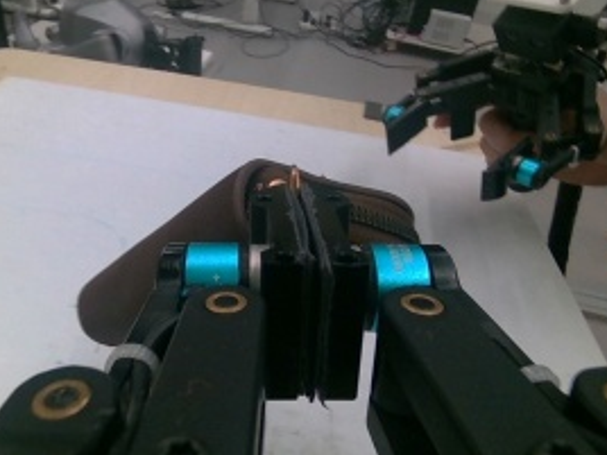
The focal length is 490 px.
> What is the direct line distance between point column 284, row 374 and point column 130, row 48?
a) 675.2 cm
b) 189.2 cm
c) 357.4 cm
b)
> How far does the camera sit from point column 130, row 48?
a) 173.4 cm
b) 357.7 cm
a)
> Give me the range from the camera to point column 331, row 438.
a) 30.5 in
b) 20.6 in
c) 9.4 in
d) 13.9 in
c)
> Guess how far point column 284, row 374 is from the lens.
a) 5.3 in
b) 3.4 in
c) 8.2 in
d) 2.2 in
b)
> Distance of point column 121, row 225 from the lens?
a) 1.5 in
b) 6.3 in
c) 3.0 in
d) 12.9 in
d)
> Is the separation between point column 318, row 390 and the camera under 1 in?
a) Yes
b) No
b)
